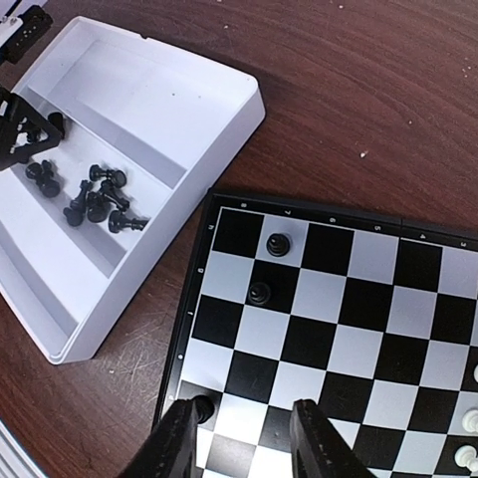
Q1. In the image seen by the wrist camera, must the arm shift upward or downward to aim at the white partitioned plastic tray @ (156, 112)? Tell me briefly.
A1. In the picture, up.

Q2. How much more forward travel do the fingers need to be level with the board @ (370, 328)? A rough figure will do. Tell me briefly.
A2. Around 0.10 metres forward.

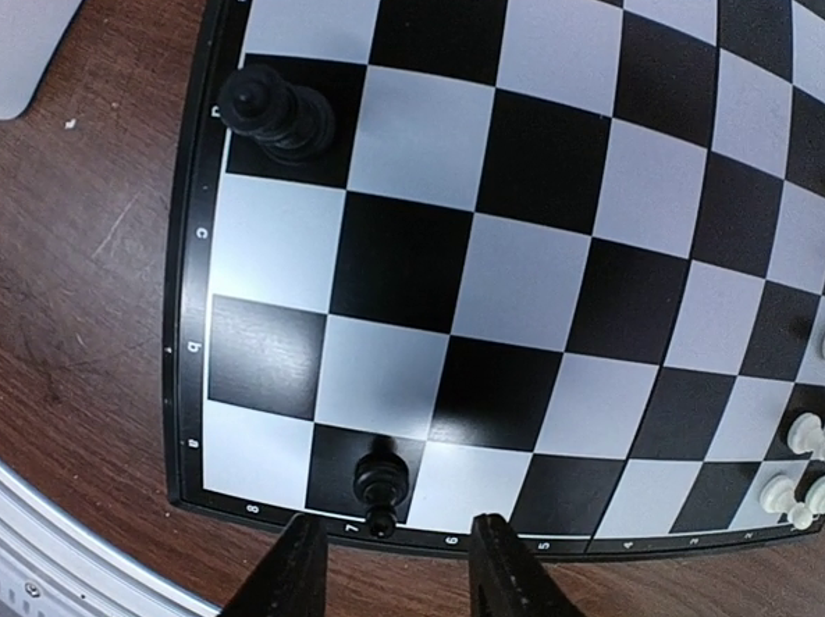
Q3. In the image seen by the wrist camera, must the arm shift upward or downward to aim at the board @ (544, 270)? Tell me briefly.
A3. In the picture, up.

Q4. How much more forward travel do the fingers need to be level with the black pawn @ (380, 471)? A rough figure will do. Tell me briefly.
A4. Around 0.03 metres forward.

